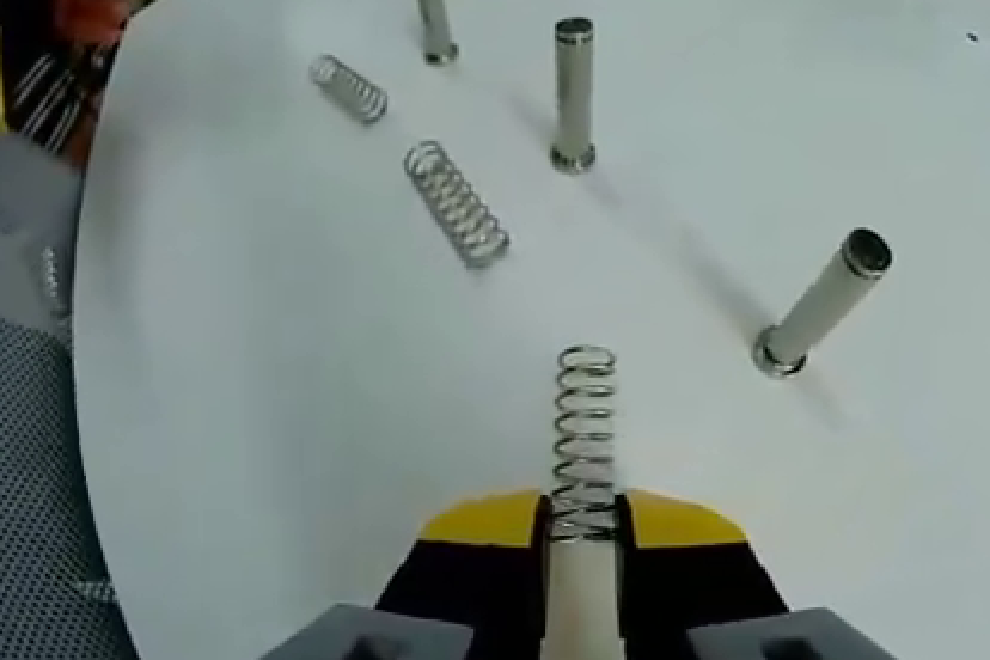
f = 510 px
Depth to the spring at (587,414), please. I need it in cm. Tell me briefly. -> The camera sees the spring at (587,414) at a depth of 13.5 cm.
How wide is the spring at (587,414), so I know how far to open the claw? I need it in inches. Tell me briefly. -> The spring at (587,414) is approximately 0.6 in in width.
